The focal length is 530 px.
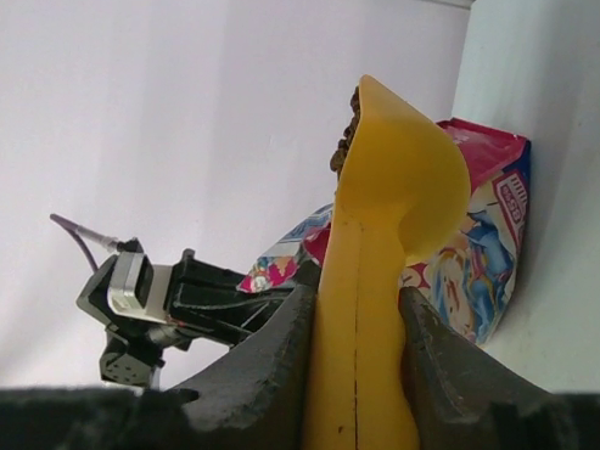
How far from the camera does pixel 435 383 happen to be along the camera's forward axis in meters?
0.077

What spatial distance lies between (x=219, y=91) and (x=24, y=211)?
0.443 metres

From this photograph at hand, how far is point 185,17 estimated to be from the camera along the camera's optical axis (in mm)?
1008

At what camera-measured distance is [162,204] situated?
1060mm

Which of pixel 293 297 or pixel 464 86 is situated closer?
pixel 293 297

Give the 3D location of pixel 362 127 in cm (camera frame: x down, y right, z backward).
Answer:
(-3.2, 2.1, -17.0)

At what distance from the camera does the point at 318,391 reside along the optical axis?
0.340 feet

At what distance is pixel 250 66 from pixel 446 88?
380mm

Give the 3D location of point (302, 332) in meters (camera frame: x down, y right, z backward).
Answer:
(0.022, 0.001, -0.105)

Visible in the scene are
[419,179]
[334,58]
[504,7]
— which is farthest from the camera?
[334,58]

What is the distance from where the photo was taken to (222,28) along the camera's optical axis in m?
1.008

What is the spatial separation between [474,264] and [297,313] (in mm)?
376

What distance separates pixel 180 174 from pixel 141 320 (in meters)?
0.524

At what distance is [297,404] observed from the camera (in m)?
0.091

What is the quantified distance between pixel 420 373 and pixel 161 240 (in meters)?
1.026

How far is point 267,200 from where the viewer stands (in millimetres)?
1049

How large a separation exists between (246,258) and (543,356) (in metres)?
0.698

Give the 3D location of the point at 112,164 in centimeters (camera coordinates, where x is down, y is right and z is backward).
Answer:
(-11.5, -35.6, -105.3)

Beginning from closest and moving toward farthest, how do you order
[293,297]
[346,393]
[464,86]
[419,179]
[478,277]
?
[346,393] → [293,297] → [419,179] → [478,277] → [464,86]

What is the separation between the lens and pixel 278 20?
1.001m

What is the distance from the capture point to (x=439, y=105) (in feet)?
3.300

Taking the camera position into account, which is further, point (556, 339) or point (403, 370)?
point (556, 339)
